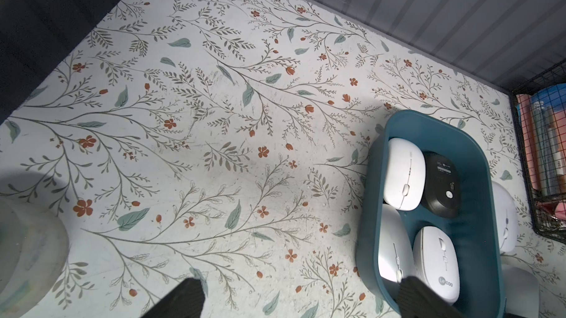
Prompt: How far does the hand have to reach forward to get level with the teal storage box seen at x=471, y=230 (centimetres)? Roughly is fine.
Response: 16

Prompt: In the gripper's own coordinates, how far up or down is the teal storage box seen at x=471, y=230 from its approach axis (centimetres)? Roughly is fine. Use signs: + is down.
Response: 11

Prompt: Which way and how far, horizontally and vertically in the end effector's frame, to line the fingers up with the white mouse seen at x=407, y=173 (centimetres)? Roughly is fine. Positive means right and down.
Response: [16, 5]

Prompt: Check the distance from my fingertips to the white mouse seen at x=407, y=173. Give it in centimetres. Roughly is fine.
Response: 26

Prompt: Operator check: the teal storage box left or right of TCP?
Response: right

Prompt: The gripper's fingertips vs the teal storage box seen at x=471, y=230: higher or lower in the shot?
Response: lower

